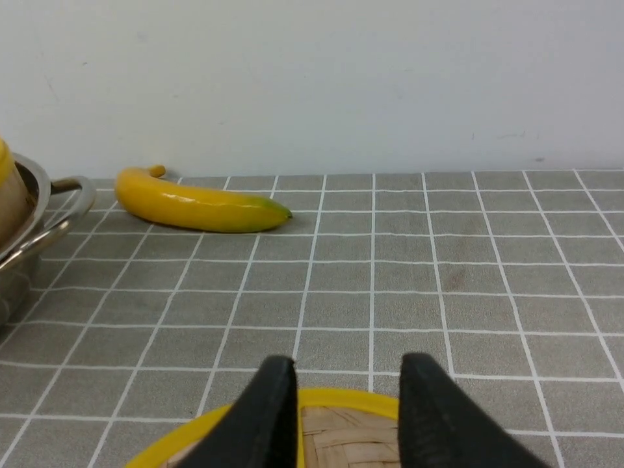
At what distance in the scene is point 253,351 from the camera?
37.4 centimetres

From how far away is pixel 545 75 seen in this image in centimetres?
52.2

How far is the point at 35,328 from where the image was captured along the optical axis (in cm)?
41.2

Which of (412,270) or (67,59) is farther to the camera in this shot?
(67,59)

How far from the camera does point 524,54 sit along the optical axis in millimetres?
513

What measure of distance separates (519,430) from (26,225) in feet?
1.038

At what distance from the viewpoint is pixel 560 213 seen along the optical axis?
1.619 ft

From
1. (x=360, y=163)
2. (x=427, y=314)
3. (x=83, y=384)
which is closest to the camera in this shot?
(x=83, y=384)

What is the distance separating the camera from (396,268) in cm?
44.2

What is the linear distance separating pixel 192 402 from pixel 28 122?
1.253 feet

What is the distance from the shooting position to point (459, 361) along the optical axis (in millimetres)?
353

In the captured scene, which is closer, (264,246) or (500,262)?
(500,262)

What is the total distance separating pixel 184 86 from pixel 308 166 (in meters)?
0.139

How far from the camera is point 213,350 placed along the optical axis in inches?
14.95

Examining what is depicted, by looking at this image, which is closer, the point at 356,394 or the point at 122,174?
the point at 356,394

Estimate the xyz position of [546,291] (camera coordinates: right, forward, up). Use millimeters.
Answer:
(163, 404, -40)

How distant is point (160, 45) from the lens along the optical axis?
1.754 feet

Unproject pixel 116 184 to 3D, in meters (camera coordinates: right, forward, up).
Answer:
(-0.173, 0.531, 0.044)

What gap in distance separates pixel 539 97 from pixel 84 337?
1.406ft

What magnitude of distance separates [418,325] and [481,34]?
0.894ft

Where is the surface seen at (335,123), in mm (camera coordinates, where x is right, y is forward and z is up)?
(23, 563, 105)

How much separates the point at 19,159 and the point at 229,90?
0.619 feet

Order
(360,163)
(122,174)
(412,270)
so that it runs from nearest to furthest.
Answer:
(412,270), (122,174), (360,163)
